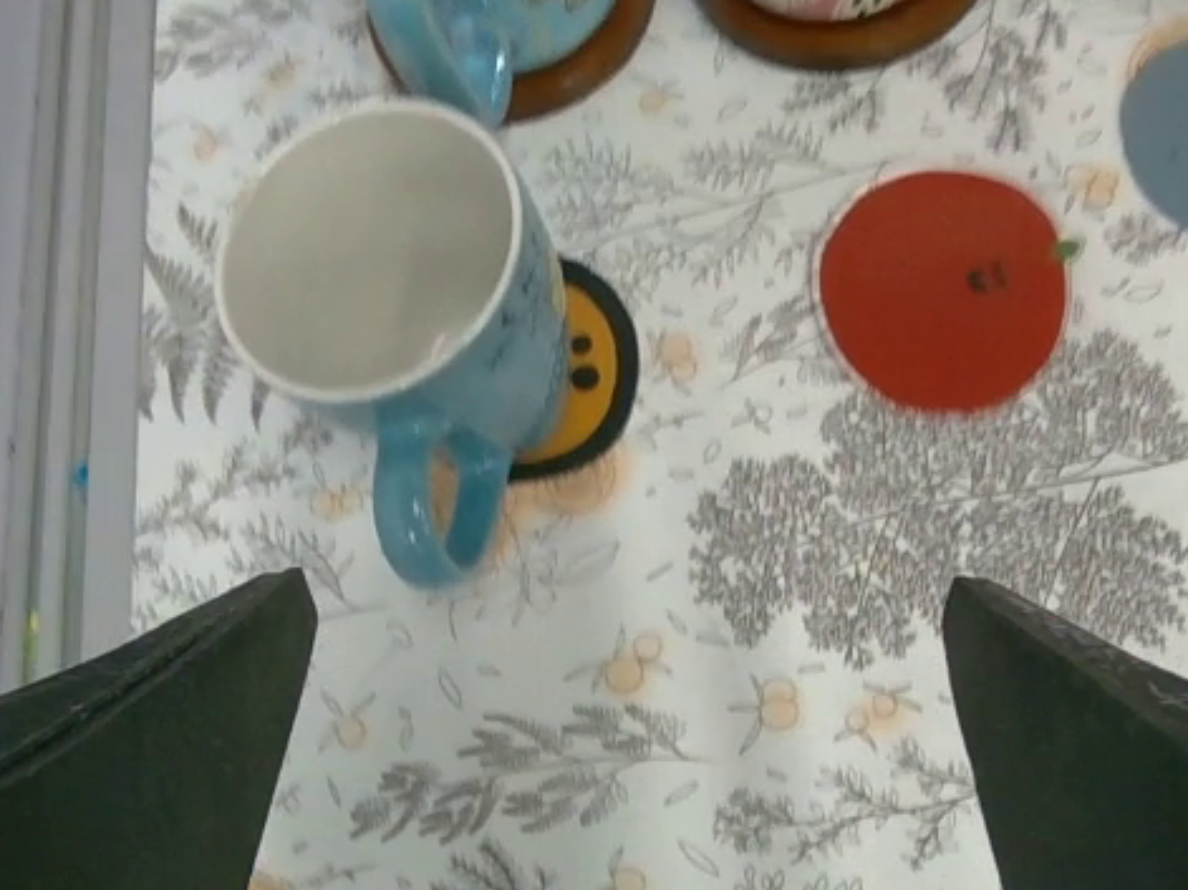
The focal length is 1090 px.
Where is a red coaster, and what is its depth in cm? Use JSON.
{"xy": [942, 265], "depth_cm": 34.8}
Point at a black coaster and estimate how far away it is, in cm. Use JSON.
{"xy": [599, 326], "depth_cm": 36.5}
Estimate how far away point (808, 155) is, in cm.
37.1
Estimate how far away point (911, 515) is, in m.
0.328
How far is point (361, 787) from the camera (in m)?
0.336
